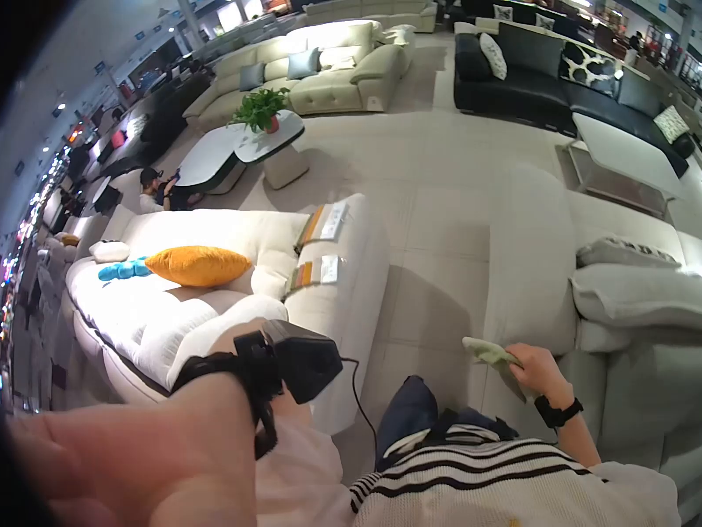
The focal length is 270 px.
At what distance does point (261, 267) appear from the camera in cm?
128.0

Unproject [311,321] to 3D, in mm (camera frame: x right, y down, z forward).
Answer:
(-148, 214, 982)

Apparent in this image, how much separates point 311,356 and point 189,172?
2600 millimetres

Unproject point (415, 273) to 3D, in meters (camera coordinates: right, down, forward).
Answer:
(0.365, 0.059, 1.507)

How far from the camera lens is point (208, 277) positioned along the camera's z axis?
1.066 metres

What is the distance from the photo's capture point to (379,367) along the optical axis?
138.1 centimetres

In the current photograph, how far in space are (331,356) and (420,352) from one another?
4.381 ft

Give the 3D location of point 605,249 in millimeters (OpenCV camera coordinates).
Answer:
(983, -64, 703)

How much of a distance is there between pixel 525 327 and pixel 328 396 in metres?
0.764

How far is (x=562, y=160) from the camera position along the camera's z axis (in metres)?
1.633

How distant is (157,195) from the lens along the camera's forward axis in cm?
232.7

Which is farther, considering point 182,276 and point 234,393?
point 182,276

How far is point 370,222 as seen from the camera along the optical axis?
1.197 m

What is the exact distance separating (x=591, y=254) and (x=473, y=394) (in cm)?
93.2

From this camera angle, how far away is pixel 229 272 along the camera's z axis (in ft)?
3.782

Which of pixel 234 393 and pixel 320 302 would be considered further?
pixel 320 302

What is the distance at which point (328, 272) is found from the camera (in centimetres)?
100.8

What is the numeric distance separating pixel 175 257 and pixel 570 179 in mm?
2670

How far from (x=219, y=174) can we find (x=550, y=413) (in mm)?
2526

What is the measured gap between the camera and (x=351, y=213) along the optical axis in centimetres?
113.8
